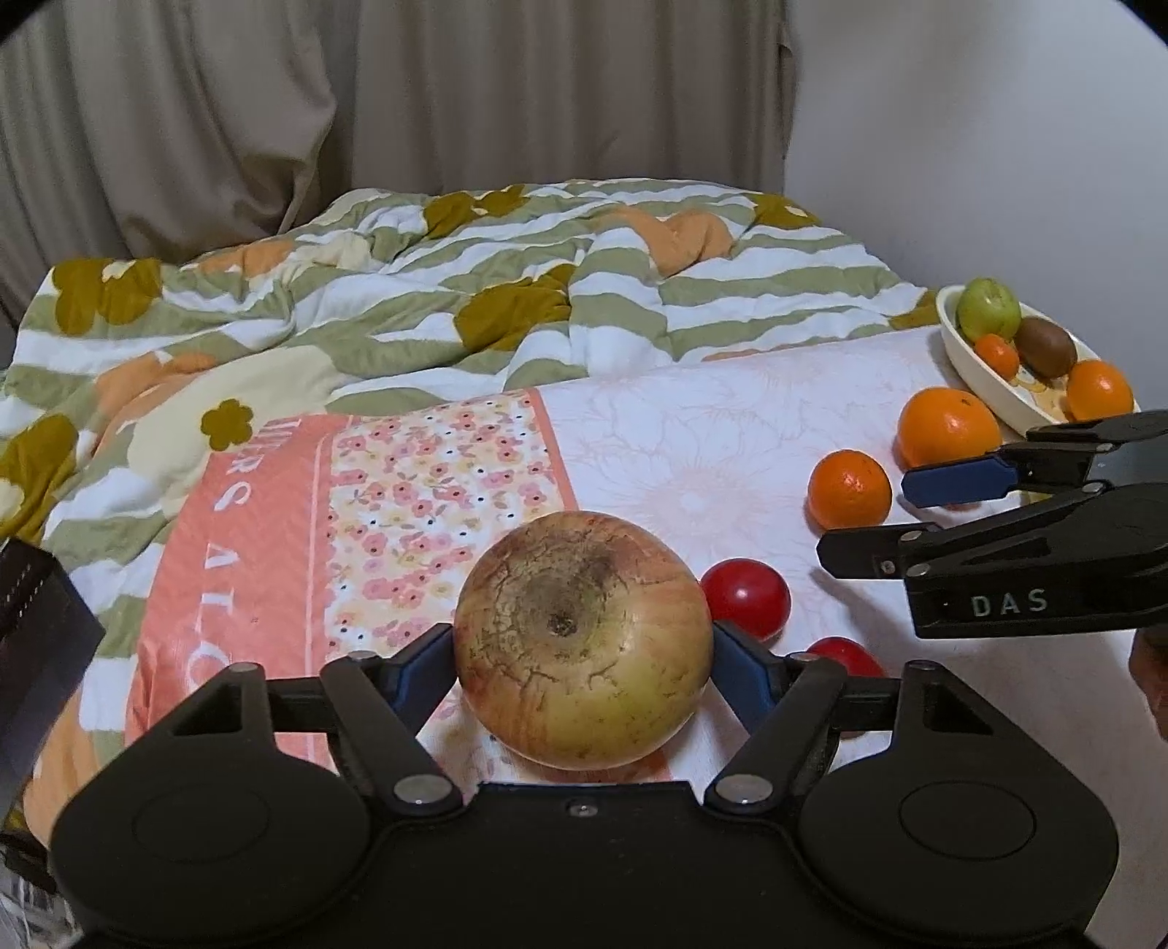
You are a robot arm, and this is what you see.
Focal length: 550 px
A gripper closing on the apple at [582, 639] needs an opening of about 7 cm.
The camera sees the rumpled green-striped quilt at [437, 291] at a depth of 69 cm.
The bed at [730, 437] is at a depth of 26 cm.
